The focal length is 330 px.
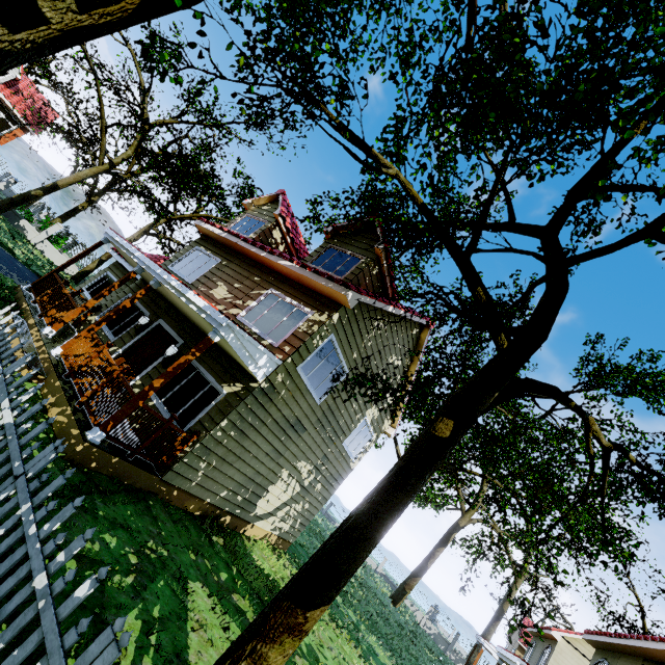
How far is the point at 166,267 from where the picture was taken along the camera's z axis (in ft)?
41.4

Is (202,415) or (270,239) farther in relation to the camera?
(270,239)

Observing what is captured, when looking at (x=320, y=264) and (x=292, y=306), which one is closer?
(x=292, y=306)

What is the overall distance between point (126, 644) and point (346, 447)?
10.9 m

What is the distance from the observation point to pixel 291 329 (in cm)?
877

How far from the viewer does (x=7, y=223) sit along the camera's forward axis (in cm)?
1975

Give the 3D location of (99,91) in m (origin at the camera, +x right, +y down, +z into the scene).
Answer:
(-14.47, -14.92, 20.62)

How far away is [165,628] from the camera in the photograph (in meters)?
4.20

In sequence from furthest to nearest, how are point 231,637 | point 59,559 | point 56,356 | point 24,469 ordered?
1. point 56,356
2. point 231,637
3. point 24,469
4. point 59,559

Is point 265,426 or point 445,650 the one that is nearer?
point 265,426

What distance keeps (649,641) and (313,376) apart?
13494 mm

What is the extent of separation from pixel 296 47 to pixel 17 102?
39.0m

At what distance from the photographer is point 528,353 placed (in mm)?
4473

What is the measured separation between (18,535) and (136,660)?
1946mm

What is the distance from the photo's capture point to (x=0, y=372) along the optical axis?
14.6 feet

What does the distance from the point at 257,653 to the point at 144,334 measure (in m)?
9.34

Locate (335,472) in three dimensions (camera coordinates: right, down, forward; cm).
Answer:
(10, 539, 1282)

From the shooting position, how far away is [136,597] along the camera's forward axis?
422cm

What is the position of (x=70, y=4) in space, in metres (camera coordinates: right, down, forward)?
(-3.18, -3.97, 4.03)

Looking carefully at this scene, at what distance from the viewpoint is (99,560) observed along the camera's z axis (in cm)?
422

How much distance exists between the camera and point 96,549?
14.2ft

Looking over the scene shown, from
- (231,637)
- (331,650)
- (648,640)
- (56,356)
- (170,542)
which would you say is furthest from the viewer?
(648,640)

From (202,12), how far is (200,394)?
700cm
